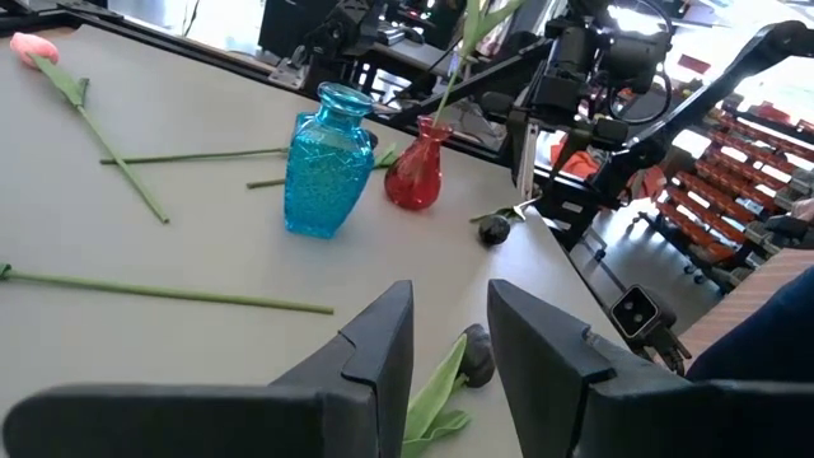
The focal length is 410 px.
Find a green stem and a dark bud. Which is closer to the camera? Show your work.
Green stem: pixel (136, 183), depth: about 34.0 cm
Dark bud: pixel (478, 360), depth: about 28.5 cm
Depths: 28.5 < 34.0
Answer: dark bud
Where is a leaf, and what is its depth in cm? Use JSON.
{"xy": [427, 402], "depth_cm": 24.6}
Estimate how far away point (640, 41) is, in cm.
50.6
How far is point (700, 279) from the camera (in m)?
3.60
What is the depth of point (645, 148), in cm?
82.2
